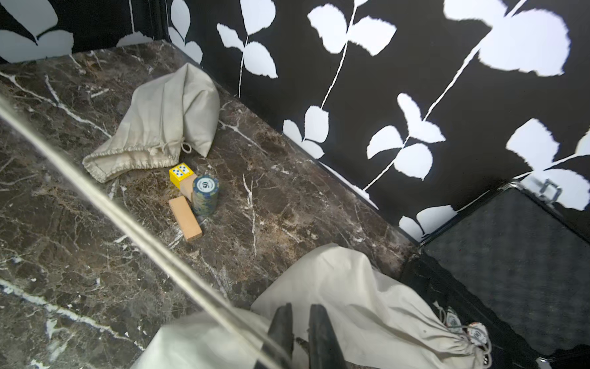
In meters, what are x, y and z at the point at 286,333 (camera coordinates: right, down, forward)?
(-0.003, 0.047, 0.074)

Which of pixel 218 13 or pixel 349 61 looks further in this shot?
pixel 218 13

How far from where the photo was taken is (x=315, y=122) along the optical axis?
1.868 feet

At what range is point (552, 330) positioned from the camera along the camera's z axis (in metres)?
0.402

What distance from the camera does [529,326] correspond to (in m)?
0.421

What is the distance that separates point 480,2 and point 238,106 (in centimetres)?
50.3

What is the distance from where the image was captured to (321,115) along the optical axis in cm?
54.9

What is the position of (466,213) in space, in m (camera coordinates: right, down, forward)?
(0.324, 0.051, 0.412)

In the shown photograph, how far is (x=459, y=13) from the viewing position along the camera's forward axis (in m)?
0.333

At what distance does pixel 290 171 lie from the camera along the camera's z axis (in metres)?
0.531

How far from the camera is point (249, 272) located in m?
0.373

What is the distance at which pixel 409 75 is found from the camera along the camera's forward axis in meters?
0.408

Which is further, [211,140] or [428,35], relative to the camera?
[211,140]

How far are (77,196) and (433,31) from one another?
2.008 ft

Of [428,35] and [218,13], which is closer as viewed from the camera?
[428,35]

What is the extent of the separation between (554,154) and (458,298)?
0.297 meters

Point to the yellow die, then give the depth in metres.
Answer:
(180, 172), 0.399 metres

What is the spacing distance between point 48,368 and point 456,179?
666 mm
